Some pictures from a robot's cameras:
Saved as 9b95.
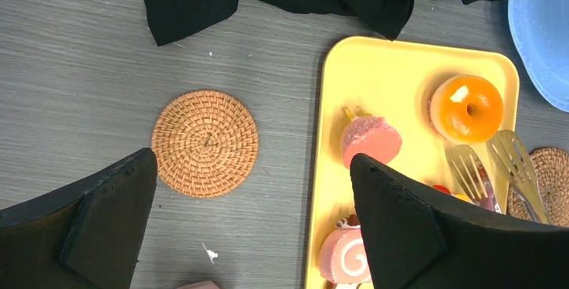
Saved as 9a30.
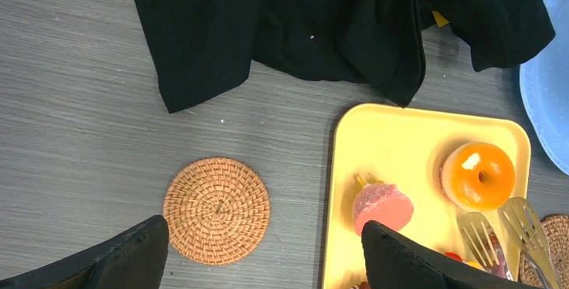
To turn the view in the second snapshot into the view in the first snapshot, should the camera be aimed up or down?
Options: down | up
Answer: down
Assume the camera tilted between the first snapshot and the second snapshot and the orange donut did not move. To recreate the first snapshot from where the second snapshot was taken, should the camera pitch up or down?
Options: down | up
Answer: down
